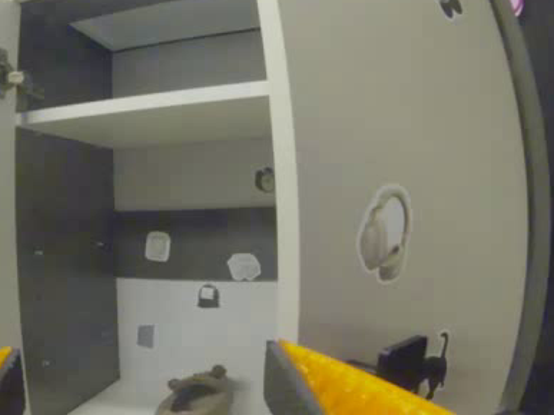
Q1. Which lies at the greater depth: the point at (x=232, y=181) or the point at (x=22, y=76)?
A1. the point at (x=232, y=181)

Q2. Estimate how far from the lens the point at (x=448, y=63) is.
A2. 0.293 m

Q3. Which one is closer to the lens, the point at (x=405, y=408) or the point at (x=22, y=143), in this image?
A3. the point at (x=405, y=408)

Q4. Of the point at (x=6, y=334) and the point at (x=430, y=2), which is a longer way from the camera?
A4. the point at (x=6, y=334)

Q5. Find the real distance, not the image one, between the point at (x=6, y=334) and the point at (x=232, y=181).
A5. 0.399 m

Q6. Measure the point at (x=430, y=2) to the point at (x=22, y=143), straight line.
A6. 0.432 m

